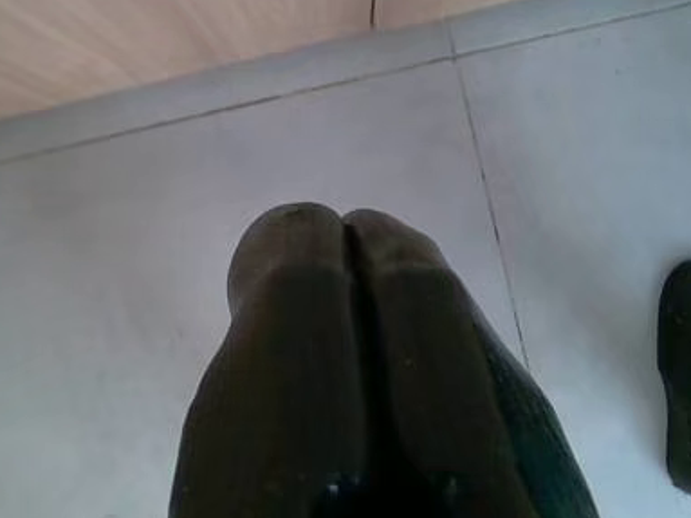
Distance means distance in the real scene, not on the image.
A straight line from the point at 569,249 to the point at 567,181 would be 6.1 cm long.
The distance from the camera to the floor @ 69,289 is 68.0 cm.
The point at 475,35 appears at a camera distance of 66.5 cm.
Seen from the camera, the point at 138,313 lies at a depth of 67.9 cm.
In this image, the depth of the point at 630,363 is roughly 66.4 cm.
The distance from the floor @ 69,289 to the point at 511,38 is 47.6 cm.
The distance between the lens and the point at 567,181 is 66.3 cm.
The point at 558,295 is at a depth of 66.5 cm.
